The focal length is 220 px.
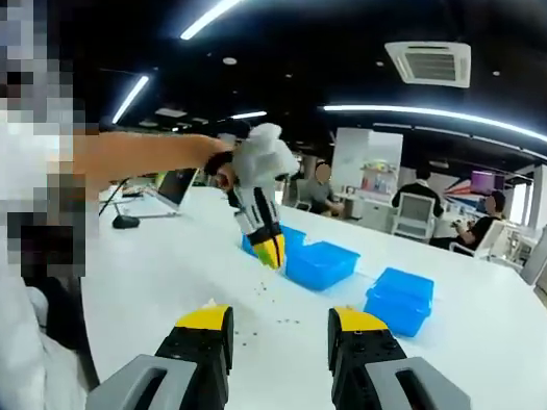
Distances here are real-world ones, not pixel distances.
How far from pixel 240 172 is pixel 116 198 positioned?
1.004 m

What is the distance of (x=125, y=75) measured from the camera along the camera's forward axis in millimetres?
2954

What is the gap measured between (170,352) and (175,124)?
6173mm

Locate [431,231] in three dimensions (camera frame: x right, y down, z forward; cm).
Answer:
(196.0, 33.0, 221.8)

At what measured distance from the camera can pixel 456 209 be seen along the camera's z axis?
3.770 meters

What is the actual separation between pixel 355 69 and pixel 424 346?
3.133 m

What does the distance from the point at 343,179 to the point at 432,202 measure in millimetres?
2803

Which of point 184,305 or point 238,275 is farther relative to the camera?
point 238,275

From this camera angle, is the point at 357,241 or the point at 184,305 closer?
the point at 184,305

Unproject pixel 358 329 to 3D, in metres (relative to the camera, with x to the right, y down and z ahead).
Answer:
(0.036, 0.053, 0.078)

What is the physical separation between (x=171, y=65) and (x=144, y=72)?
70.8 centimetres

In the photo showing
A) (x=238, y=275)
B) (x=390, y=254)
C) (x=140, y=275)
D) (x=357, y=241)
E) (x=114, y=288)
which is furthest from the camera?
(x=357, y=241)

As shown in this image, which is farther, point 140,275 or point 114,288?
point 140,275

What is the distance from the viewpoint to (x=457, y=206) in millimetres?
3768

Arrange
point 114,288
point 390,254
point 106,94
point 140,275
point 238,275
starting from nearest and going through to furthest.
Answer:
point 114,288 < point 140,275 < point 238,275 < point 390,254 < point 106,94

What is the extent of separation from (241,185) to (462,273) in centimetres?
79.0

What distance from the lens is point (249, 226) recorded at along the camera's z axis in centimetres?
29.9

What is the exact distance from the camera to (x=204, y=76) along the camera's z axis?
3376mm

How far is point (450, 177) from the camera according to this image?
3.999 meters

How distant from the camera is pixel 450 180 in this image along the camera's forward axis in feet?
13.107

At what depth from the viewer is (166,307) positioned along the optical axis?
0.297 m

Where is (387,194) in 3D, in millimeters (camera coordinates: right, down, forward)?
(2035, -198, 3599)

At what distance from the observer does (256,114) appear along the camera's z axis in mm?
4838
